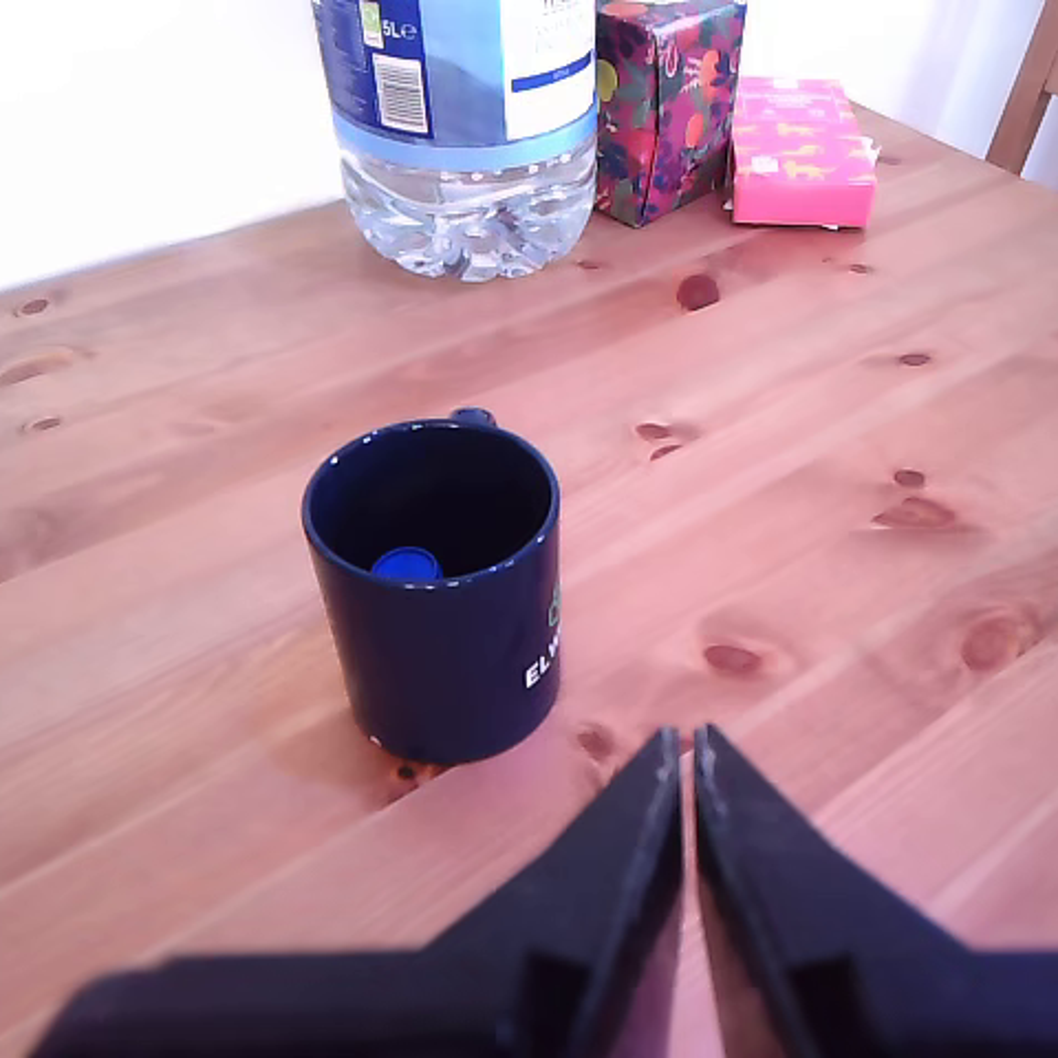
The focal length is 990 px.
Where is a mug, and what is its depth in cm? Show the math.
Location: (433, 512)
Edge pixels: (409, 423), (496, 753)
Size in the image = sqrt((496 - 409)^2 + (753 - 423)^2) = 341 px
Real size: about 12.0 cm
Depth = focal length * real size / size in the image = 990 * 12.0 / 341 = 34.8 cm
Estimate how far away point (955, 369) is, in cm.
53.2
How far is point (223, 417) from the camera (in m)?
0.499
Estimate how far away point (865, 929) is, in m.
0.078
